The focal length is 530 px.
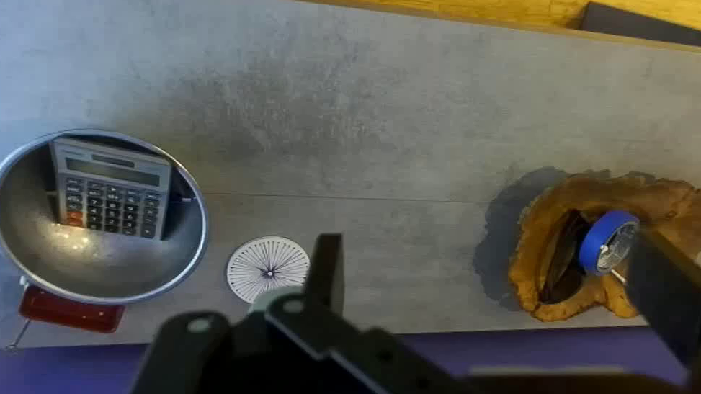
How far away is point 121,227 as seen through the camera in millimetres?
596

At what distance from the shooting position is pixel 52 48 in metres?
0.534

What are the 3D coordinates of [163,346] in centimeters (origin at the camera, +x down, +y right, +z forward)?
(2.9, -3.6, 10.5)

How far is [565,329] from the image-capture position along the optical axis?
849 mm

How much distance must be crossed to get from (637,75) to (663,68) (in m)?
0.035

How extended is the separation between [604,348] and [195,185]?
683mm

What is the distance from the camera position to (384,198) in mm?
668

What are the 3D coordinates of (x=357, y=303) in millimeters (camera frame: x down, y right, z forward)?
(149, 11, 739)

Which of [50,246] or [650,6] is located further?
[650,6]

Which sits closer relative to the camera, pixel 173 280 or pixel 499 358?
pixel 173 280

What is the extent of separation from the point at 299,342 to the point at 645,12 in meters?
1.741

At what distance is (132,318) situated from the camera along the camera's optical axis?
0.693m

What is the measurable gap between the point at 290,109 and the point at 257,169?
8.2cm

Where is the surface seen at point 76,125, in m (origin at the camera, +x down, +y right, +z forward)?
(-0.074, -0.284, 0.571)

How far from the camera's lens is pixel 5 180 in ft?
1.676

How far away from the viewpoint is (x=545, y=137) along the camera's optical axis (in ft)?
2.177

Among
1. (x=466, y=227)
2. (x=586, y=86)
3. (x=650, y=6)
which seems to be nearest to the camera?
(x=586, y=86)

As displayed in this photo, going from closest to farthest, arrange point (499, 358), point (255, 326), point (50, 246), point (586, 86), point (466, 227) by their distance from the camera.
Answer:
point (255, 326) < point (50, 246) < point (586, 86) < point (466, 227) < point (499, 358)

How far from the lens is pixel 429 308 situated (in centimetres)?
76.7

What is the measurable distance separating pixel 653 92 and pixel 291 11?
467mm

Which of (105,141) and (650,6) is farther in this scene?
(650,6)

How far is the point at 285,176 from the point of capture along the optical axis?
2.077ft

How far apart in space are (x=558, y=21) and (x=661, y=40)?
1.039ft
